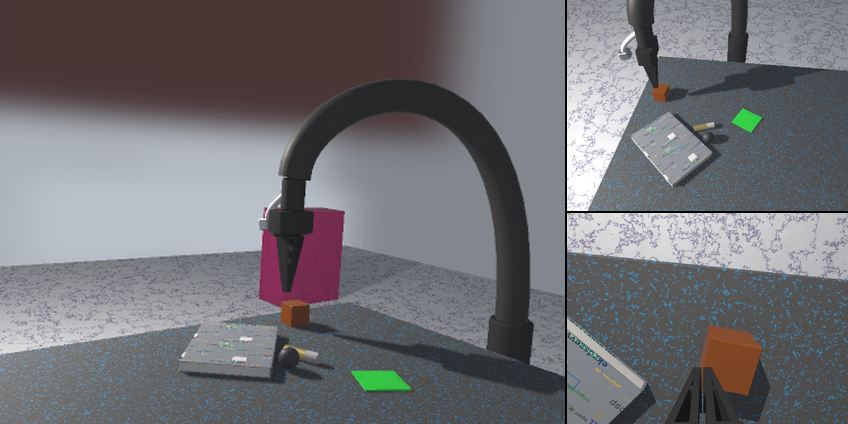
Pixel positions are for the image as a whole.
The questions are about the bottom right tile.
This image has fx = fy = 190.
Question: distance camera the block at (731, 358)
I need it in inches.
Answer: It's 6.0 inches away.

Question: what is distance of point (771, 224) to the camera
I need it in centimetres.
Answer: 85.6 centimetres.

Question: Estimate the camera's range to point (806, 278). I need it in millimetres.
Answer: The camera is 182 millimetres from point (806, 278).

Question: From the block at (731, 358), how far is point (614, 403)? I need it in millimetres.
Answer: I'd say 128 millimetres.

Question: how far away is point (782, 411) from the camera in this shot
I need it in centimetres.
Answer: Somewhere near 21.4 centimetres.

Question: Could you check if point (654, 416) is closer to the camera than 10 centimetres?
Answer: No

